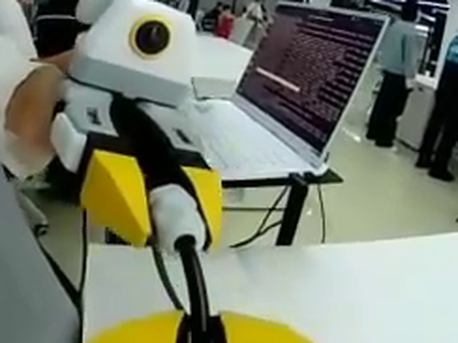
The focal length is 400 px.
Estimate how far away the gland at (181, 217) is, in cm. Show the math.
Physical size ≈ 1.9 cm
Edge pixels: (152, 224), (200, 214)
Size in the image = √((200 - 152)² + (224 - 214)²) = 49 px
Depth = focal length × physical size / size in the image = 400 × 1.9 / 49 = 15.5 cm
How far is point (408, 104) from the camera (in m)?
3.910
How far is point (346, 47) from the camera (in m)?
0.570
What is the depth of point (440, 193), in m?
2.898
